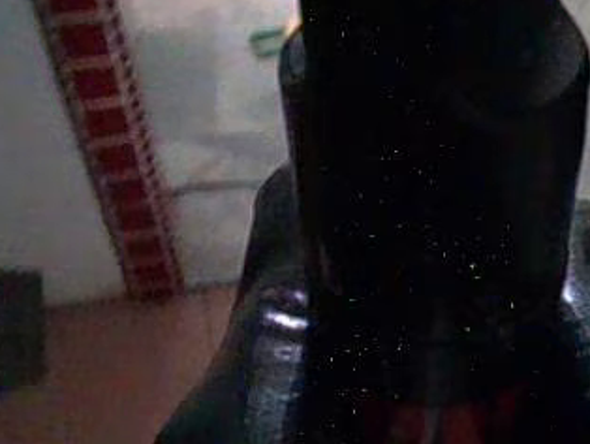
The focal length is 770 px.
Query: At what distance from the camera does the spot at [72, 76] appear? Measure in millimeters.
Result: It's 795mm away.
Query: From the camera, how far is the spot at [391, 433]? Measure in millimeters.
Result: It's about 77mm away.
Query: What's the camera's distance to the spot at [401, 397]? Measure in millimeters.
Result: Close to 78mm.
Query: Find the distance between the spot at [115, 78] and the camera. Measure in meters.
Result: Maybe 0.802m.
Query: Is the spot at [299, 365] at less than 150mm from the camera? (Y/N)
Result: Y
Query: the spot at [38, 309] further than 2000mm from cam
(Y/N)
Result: N
